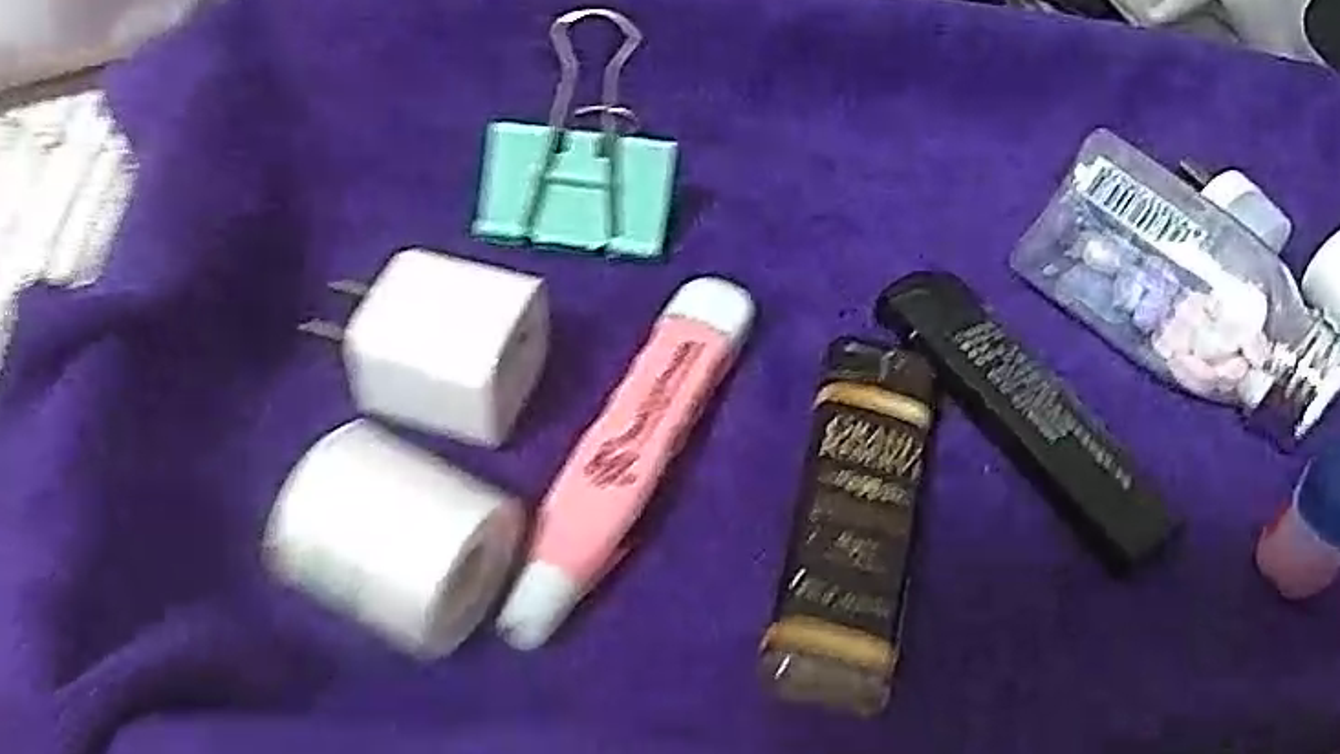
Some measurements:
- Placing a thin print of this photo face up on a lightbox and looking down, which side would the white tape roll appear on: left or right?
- left
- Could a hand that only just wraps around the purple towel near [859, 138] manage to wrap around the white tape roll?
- yes
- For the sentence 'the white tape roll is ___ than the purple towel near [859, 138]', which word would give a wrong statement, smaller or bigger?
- bigger
